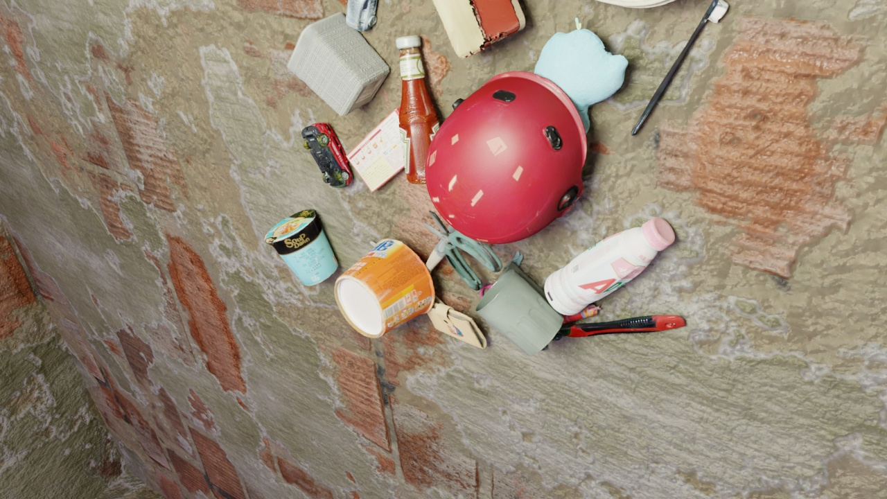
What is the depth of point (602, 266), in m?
0.831
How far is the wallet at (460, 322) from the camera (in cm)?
110.9
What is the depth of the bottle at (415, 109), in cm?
91.4
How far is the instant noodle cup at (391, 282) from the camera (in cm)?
108.2
